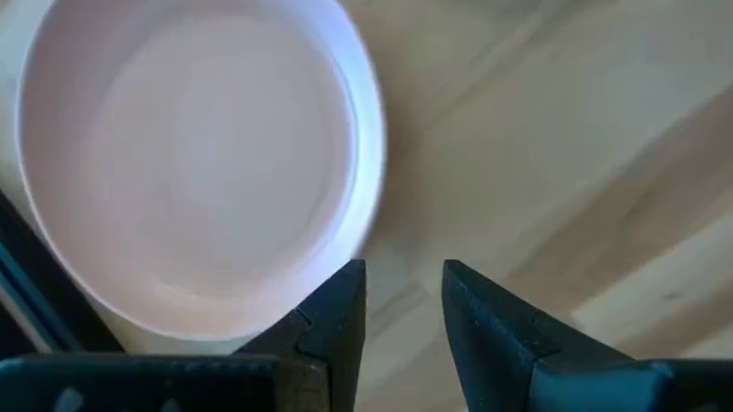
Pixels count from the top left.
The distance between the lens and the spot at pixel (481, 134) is 7 inches.
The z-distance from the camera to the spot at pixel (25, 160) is 8 inches.
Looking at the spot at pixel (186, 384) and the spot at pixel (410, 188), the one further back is the spot at pixel (410, 188).
